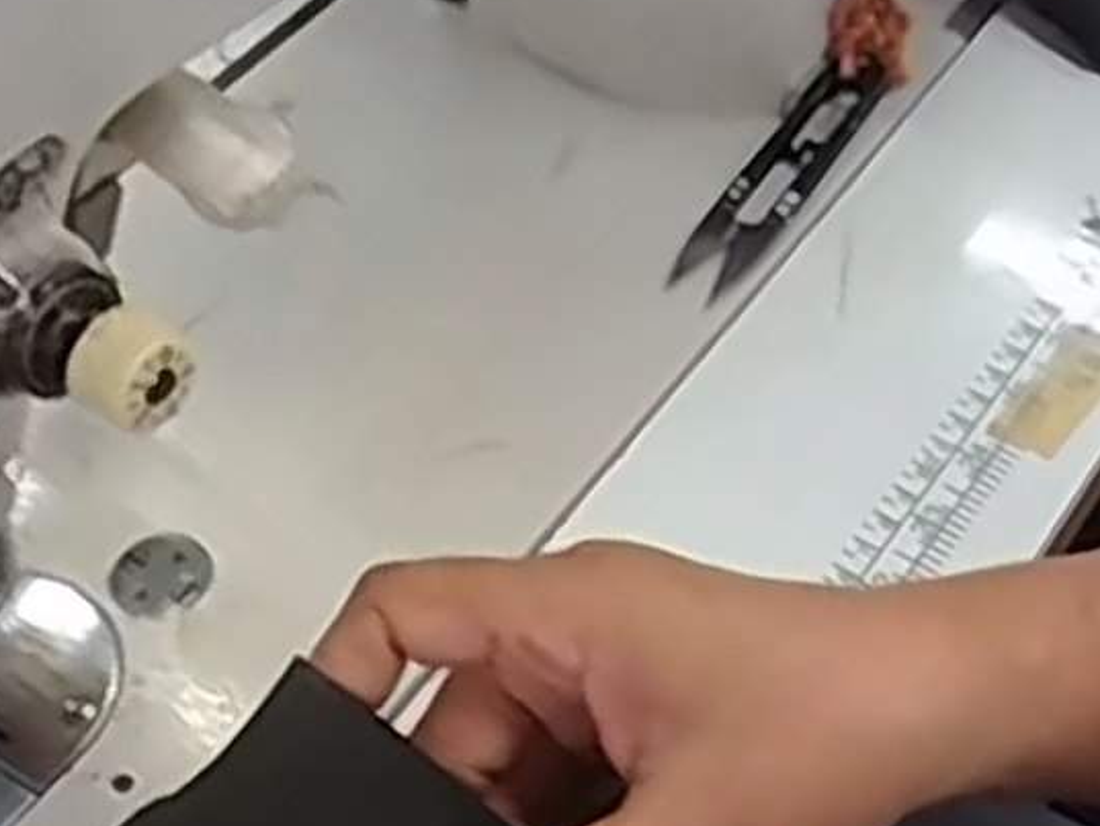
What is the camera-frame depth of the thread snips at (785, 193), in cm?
48.1
